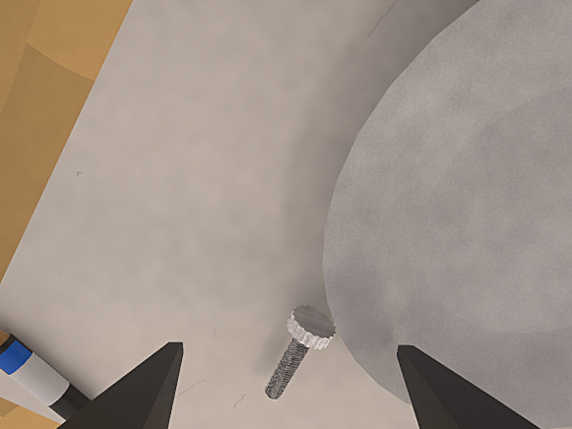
Question: Along the gripper's forward direction, how far do the fingertips have left to the marker?
Answer: 1.4 cm

Question: For this frame, decide whether the end effector is aligned with the bolt to within 2 cm.
(1) Yes
(2) No
Answer: (1) Yes

Question: Find the offset of the plate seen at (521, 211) from the fingertip point, expressed in the gripper frame.
(1) left 8.2 cm, up 5.0 cm and forward 1.5 cm
(2) right 8.2 cm, up 5.0 cm and forward 1.5 cm
(3) left 8.2 cm, down 5.0 cm and forward 1.5 cm
(4) right 8.2 cm, down 5.0 cm and forward 1.5 cm
Answer: (2) right 8.2 cm, up 5.0 cm and forward 1.5 cm

Question: Which way to the marker from the tool tip, left or right?
(1) right
(2) left
Answer: (2) left

